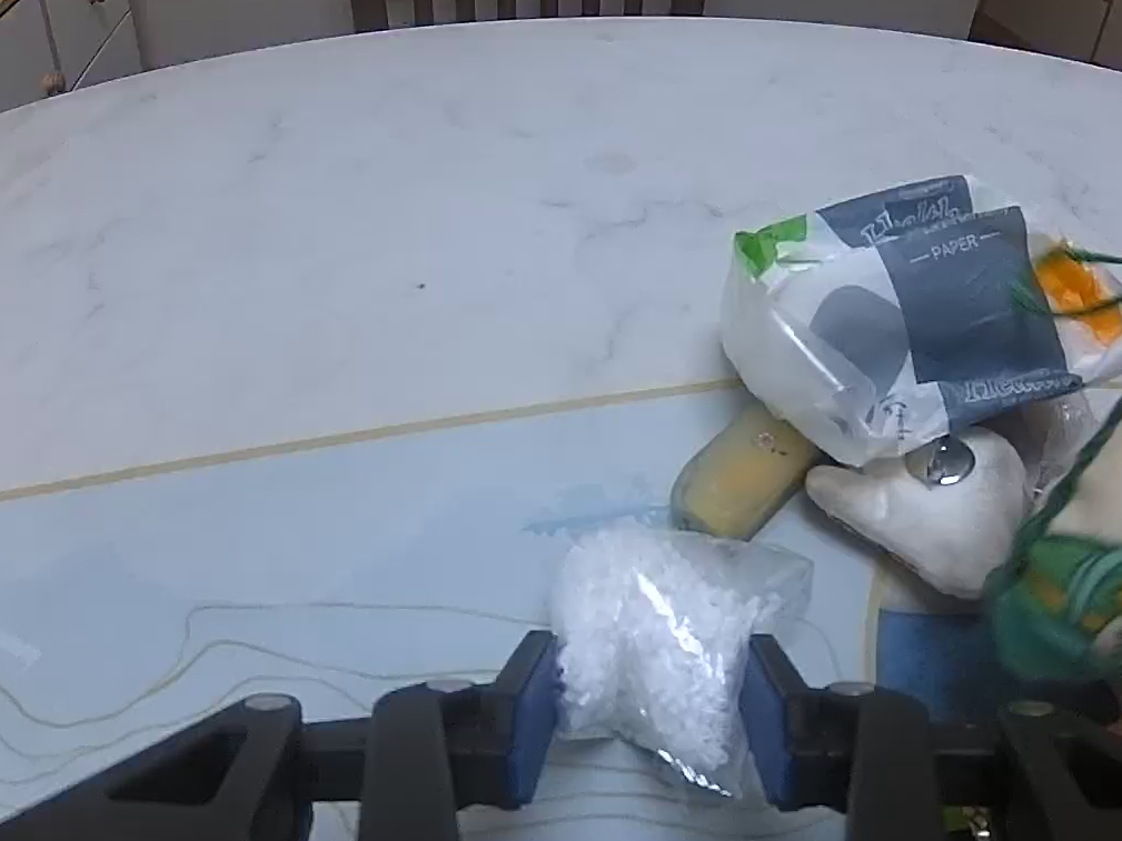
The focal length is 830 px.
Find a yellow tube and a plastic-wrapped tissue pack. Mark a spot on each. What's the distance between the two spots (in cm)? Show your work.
Yellow tube: at (740, 471), depth ≈ 20.5 cm
Plastic-wrapped tissue pack: at (909, 321), depth ≈ 20.1 cm
Difference in the image plane ≈ 5.7 cm
Depth difference = 20.5 - 20.1 = 0.4 cm
Total distance = √(difference in the image plane² + depth difference²) = √(5.7² + 0.4²) = 5.7 cm
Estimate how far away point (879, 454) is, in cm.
19.5
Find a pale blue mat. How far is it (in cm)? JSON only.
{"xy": [117, 577], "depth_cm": 18.3}
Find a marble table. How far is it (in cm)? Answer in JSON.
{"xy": [285, 200], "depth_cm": 29.4}
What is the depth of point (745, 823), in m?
0.16
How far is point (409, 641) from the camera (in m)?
0.18
